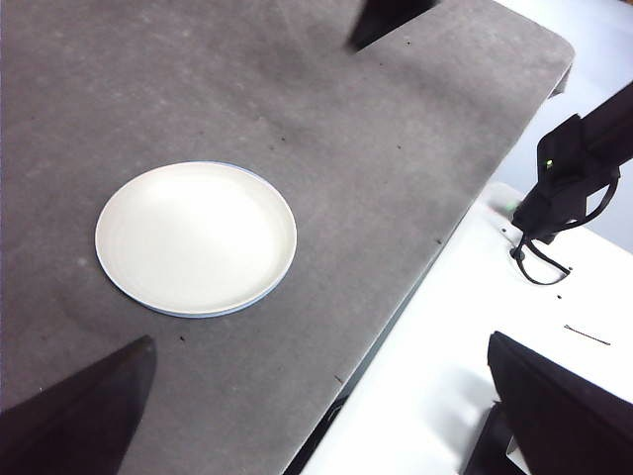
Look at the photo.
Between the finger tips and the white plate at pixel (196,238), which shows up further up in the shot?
the white plate at pixel (196,238)
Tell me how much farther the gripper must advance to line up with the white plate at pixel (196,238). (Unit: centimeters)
36.6 cm
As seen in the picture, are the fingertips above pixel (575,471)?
yes
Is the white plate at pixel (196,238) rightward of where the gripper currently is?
no
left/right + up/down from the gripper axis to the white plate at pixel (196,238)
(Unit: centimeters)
14.4 cm left; 10.6 cm down
